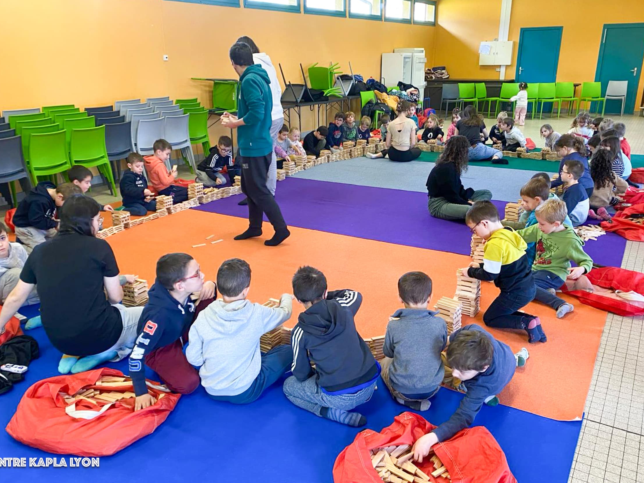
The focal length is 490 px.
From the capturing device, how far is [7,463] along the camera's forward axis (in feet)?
7.62

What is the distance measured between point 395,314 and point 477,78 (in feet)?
55.2

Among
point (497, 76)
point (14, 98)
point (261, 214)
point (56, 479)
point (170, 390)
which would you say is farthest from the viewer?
point (497, 76)

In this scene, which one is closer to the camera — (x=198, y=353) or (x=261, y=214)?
(x=198, y=353)

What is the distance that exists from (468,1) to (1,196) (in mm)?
15847

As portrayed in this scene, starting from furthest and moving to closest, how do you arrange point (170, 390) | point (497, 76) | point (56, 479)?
point (497, 76)
point (170, 390)
point (56, 479)

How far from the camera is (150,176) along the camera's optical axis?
621 centimetres

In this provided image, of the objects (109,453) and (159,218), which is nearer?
(109,453)

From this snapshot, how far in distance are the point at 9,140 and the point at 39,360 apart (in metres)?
3.64

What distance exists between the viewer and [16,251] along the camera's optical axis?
3.50 m

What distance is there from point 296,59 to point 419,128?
3438 mm

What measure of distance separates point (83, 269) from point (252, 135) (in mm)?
2291

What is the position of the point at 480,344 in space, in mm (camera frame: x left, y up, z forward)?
(-732, -476, 2273)

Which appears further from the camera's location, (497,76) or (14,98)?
(497,76)

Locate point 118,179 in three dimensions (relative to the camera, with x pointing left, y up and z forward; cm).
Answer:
(319, 98, 770)

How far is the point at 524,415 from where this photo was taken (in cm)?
257

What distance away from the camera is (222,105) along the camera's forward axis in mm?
9771

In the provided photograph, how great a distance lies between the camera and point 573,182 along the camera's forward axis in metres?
4.73

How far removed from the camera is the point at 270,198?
467cm

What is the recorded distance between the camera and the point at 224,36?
1022 cm

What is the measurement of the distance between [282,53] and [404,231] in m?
7.90

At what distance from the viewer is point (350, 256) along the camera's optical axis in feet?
14.9

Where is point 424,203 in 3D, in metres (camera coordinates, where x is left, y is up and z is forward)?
(-1.28, 0.47, 6.12)
